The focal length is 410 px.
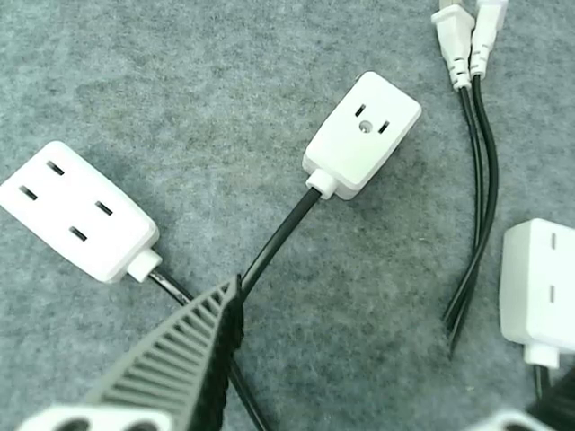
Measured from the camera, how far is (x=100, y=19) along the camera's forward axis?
0.169 metres

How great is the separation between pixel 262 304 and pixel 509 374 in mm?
101

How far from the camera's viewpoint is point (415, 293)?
0.525ft

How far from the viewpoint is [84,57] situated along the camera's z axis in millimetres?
165

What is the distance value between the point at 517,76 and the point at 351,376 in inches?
5.96

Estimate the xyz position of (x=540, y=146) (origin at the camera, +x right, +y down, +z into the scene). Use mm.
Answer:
(116, -29, 181)

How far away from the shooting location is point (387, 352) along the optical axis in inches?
6.09

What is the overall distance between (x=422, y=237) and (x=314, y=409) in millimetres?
78

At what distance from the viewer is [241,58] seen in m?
0.173

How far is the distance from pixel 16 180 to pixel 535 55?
220 mm

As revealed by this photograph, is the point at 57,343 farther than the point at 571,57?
No

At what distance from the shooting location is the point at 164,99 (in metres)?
0.165

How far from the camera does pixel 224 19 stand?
6.93 inches

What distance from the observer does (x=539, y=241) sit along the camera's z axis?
153mm

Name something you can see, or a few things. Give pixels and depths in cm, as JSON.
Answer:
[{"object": "single white outlet socket", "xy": [361, 135], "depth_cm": 14.9}, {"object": "triple outlet", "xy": [539, 283], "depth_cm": 15.1}]

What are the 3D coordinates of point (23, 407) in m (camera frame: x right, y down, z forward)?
(-0.087, 0.066, 0.138)
